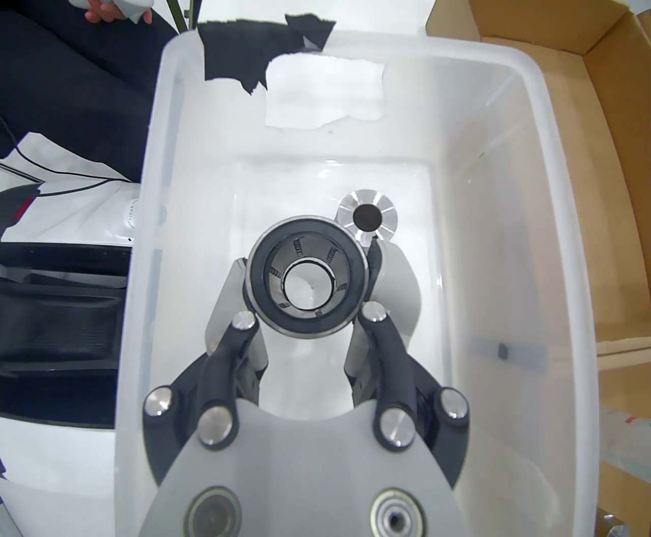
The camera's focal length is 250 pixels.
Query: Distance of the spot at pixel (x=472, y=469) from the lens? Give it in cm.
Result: 15.3 centimetres.
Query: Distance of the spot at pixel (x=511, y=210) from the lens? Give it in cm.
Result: 13.1 centimetres.
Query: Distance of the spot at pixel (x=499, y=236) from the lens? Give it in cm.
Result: 14.0 centimetres.
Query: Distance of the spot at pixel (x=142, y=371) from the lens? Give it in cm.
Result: 9.1 centimetres.
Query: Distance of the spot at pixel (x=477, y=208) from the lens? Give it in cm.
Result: 16.0 centimetres.
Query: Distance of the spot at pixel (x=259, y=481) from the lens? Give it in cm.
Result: 4.8 centimetres.
